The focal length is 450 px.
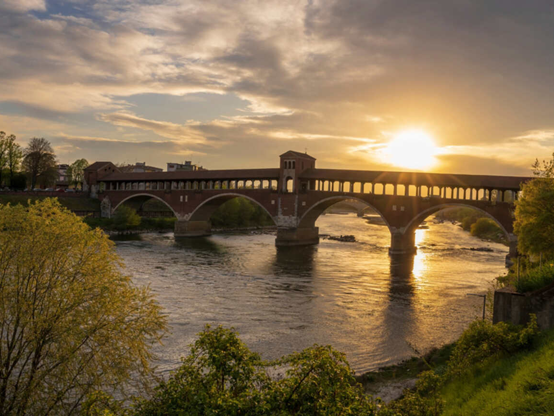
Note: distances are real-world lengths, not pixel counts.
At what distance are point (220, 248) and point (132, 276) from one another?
19888mm

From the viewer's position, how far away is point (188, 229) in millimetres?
62052

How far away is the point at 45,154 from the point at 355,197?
2261 inches

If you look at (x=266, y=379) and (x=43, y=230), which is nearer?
(x=266, y=379)

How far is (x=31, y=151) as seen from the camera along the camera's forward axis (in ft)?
258

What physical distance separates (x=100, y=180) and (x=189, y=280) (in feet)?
155

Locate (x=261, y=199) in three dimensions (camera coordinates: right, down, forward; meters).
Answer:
(-1.97, -1.12, 57.14)

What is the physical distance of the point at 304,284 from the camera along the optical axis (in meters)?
30.9

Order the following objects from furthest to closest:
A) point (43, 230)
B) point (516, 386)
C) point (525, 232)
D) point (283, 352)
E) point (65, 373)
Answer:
point (525, 232) > point (283, 352) > point (43, 230) > point (65, 373) > point (516, 386)

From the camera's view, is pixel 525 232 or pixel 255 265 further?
pixel 255 265

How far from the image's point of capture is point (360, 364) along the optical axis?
15.8m

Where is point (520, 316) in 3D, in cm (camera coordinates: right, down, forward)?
(710, 316, 1288)

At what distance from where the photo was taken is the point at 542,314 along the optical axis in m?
12.5

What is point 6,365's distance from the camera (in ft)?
34.4

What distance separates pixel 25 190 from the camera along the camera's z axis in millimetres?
68843

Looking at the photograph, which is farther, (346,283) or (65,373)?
(346,283)

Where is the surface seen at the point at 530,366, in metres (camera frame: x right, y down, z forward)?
(5.42, 3.38, 9.45)

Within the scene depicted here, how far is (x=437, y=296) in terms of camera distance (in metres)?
27.7

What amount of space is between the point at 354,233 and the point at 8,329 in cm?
6459

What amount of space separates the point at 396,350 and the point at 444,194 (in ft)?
105

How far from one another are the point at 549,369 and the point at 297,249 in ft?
140

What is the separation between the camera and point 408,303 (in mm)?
25811

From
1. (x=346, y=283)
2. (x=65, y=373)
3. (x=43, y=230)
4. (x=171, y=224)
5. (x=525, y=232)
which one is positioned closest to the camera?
(x=65, y=373)
